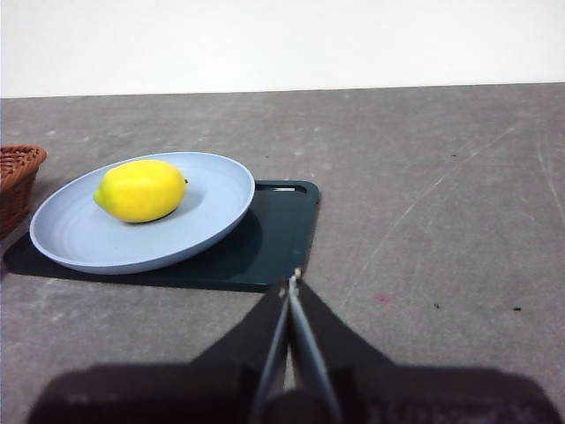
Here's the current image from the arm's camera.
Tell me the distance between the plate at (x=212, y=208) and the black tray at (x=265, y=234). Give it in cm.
6.7 centimetres.
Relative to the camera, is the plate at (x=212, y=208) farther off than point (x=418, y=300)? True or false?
True.
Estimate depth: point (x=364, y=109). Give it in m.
0.620 metres.
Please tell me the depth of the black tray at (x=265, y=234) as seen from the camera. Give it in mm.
355 millimetres.
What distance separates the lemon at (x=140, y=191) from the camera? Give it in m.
0.341 metres.
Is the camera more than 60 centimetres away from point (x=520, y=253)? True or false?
False.
